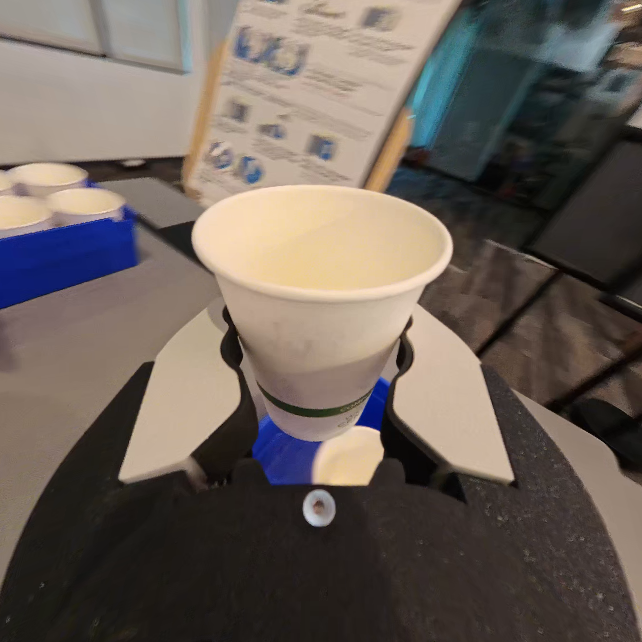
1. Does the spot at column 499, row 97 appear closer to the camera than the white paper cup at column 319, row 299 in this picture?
no
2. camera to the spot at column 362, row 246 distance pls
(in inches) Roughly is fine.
5 in
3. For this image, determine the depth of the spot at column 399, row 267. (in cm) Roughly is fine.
11 cm
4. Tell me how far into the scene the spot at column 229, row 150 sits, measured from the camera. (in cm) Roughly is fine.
42 cm
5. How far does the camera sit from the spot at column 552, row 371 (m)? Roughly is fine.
1.73 m
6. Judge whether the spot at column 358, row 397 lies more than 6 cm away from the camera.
yes
